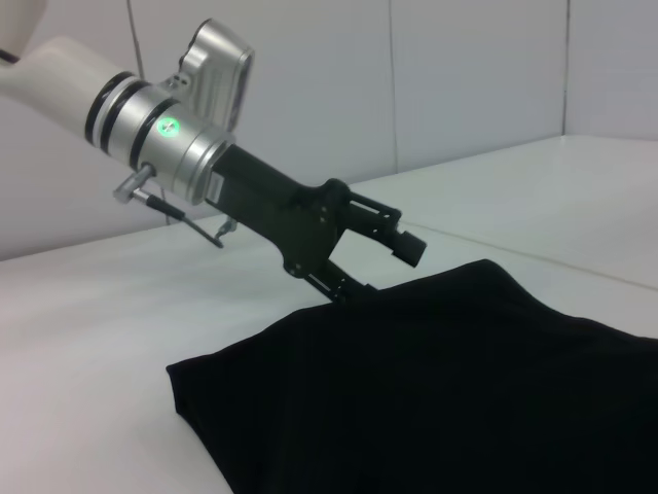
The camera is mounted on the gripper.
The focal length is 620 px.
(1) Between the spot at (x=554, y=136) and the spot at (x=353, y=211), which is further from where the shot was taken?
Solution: spot at (x=554, y=136)
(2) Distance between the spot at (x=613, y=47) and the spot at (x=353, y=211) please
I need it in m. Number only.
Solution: 0.873
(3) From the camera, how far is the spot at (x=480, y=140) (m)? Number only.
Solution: 1.114
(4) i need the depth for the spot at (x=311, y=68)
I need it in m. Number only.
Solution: 0.895
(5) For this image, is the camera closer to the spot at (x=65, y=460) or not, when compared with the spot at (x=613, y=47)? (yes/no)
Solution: Yes.
